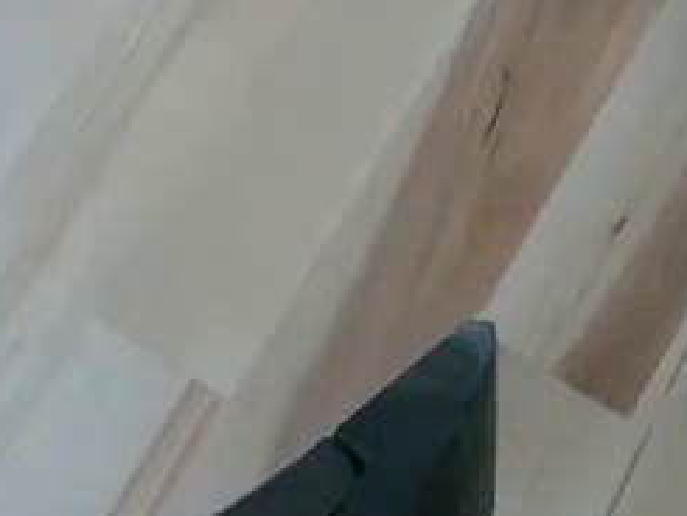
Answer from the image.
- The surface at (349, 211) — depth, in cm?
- About 24.0 centimetres.
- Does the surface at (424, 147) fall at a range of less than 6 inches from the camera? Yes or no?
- No.
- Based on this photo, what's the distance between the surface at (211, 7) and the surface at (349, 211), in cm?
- About 7.1 centimetres.
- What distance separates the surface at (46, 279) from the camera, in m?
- About 0.260 metres.
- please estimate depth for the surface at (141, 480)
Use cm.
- About 24.5 centimetres.
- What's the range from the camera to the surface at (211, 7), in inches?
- About 10.2 inches.
